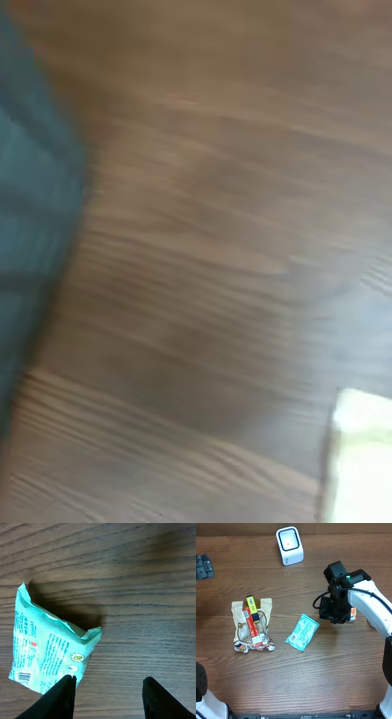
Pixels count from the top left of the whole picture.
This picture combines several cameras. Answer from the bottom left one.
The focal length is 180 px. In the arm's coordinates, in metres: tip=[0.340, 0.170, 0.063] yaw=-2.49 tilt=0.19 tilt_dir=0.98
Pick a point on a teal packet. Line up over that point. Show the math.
Teal packet: at (49, 651)
Where the gripper would land: (124, 623)
Gap right in the image: about -0.061 m
Gap up in the image: about -0.019 m
Image right, in the arm's axes = (cos(yaw), sin(yaw)) = (cos(-2.49), sin(-2.49)) = (-0.795, -0.606)
Image up, in the arm's axes = (-sin(yaw), cos(yaw)) = (0.606, -0.795)
Move = gap right * image right + gap up * image up = -0.061 * (-0.795, -0.606) + (-0.019) * (0.606, -0.795) = (0.037, 0.052) m
Target = tip + move = (0.340, 0.170) + (0.037, 0.052) = (0.377, 0.222) m
Length of the move = sqrt(0.037^2 + 0.052^2) = 0.064 m
Lined up to begin with (within 0.02 m)? 0.064 >= 0.02, so no
